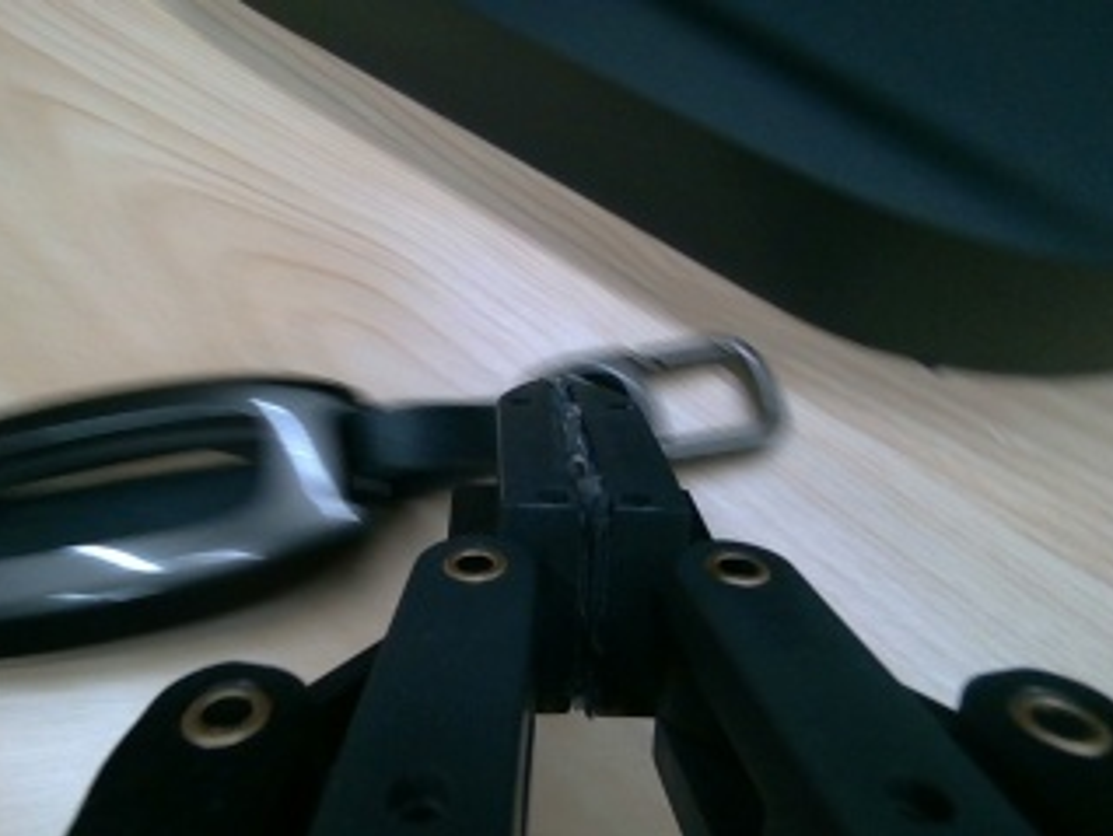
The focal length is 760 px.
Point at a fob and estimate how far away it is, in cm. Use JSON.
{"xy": [57, 526], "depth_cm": 10.9}
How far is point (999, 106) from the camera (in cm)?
15.8
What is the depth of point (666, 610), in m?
0.074
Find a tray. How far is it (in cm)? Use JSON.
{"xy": [894, 264], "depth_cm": 11.5}
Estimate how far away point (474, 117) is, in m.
0.153
